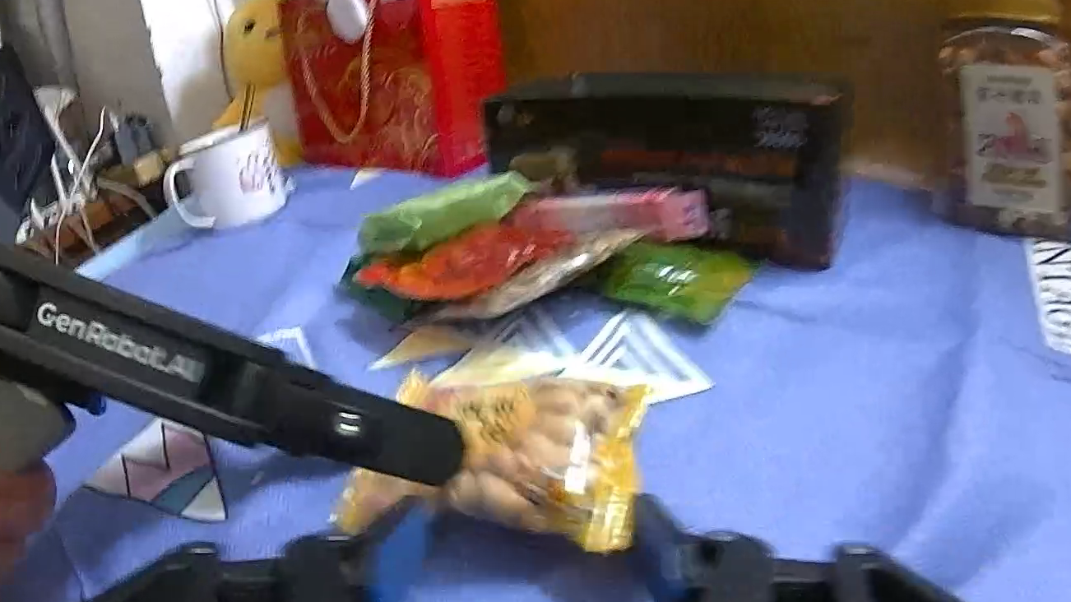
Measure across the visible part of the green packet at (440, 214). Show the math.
Physical size ≈ 9.6 cm
Opposite edges: (359, 246), (529, 181)
Apparent size = √((529 − 359)² + (246 − 181)²) = 182 px
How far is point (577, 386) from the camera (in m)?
0.163
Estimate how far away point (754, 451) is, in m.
0.181
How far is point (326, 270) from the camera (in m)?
0.355
